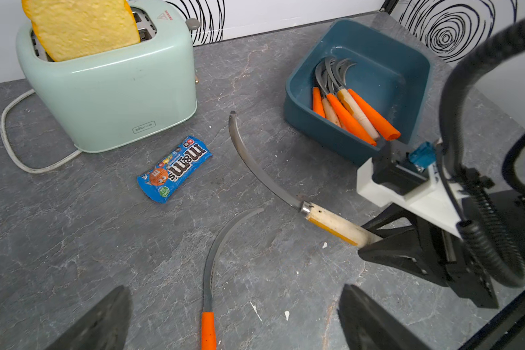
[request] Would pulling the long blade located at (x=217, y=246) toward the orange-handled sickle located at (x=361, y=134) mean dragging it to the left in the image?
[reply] no
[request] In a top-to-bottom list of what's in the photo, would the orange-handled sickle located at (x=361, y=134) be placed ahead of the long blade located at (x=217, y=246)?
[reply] yes
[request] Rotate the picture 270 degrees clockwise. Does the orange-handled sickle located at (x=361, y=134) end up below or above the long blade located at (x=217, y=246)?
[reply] above
